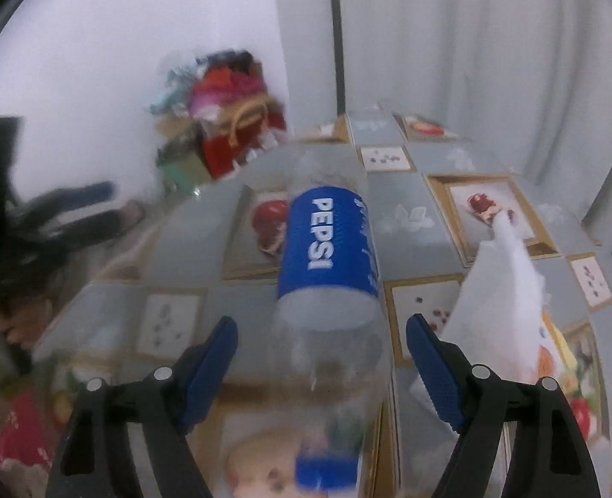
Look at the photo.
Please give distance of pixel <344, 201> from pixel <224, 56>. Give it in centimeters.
111.4 cm.
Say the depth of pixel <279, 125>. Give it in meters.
1.046 m.
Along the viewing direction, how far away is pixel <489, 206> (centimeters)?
22.5 cm.
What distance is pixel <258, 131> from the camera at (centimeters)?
96.3 cm.
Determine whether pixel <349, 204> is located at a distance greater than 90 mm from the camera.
Yep.
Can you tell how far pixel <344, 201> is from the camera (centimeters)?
16.5 cm.
